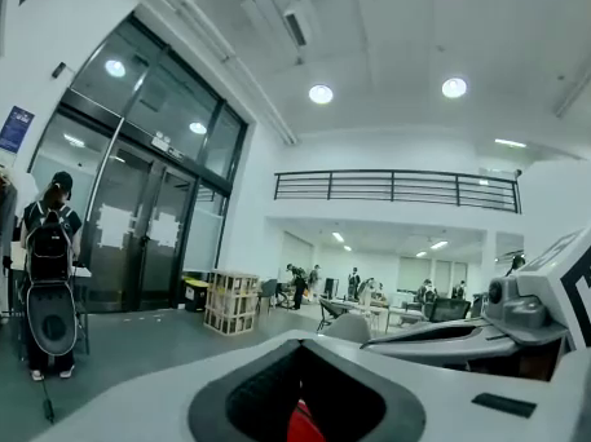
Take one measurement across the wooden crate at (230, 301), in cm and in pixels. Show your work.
True size: about 74.7 cm
Edge pixels: (207, 300), (257, 306)
Apparent size = sqrt((257 - 207)^2 + (306 - 300)^2) = 50 px
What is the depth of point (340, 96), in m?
3.627
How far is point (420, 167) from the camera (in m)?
3.816
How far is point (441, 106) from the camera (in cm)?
305.7
